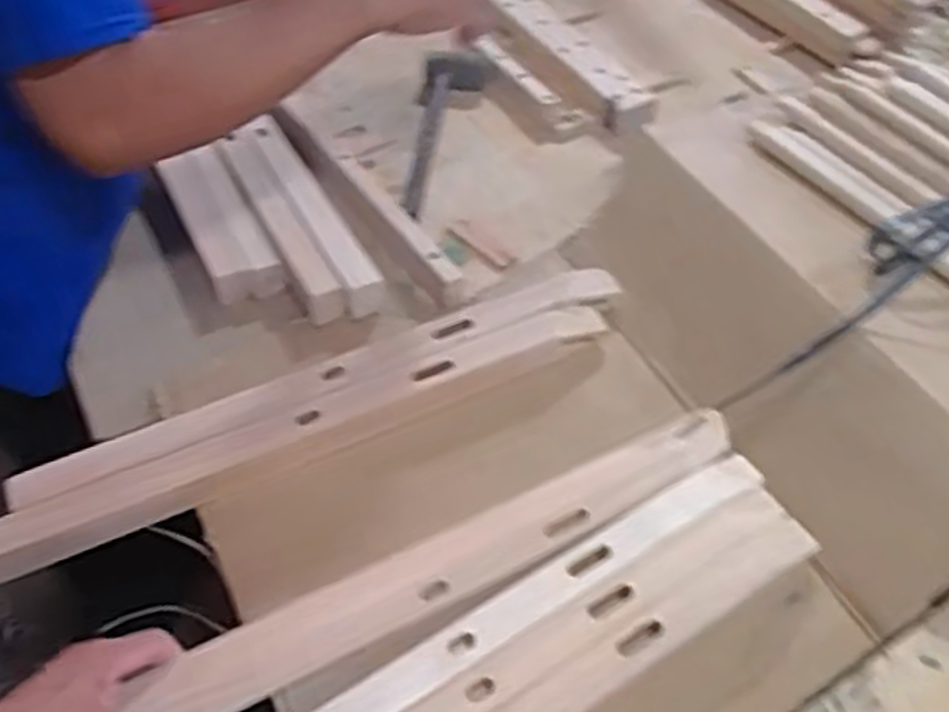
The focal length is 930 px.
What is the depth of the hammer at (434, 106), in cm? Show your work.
Opposite edges: (451, 52), (416, 220)
Real size across the line of sight ≈ 20.2 cm
Apparent size = sqrt((451 - 416)^2 + (220 - 52)^2) = 172 px
Depth = focal length * real size / apparent size = 930 * 20.2 / 172 = 109.2 cm
